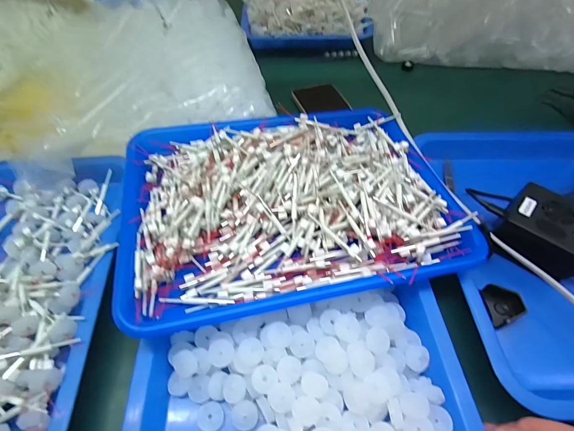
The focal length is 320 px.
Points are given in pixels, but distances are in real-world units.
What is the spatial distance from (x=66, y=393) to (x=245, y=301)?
0.505ft

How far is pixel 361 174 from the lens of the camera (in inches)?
13.67

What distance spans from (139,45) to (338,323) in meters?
0.411

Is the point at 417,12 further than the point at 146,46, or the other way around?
the point at 417,12

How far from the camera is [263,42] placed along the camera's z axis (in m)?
0.625

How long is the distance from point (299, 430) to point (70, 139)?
1.228ft

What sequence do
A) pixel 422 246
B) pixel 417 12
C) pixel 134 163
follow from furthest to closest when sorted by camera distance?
pixel 417 12
pixel 134 163
pixel 422 246

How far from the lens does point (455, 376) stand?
0.261 m

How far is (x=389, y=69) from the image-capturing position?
61.2cm

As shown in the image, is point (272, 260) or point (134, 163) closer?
point (272, 260)

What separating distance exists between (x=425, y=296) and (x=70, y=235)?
1.234ft

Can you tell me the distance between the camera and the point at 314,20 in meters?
0.630

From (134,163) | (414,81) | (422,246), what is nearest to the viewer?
(422,246)

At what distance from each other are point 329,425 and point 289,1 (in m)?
0.694

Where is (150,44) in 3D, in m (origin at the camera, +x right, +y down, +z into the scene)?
(-0.178, -0.222, 0.416)

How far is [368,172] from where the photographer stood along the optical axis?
1.134ft

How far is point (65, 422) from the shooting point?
0.785 feet

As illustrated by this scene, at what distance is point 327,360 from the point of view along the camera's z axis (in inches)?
10.59

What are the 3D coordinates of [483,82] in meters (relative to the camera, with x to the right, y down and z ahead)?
(0.366, -0.248, 0.620)

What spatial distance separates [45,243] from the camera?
343mm

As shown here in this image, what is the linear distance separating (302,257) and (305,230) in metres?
0.025

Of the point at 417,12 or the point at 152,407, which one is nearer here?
the point at 152,407

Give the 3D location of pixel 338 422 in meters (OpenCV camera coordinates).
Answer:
(0.039, 0.155, 0.245)
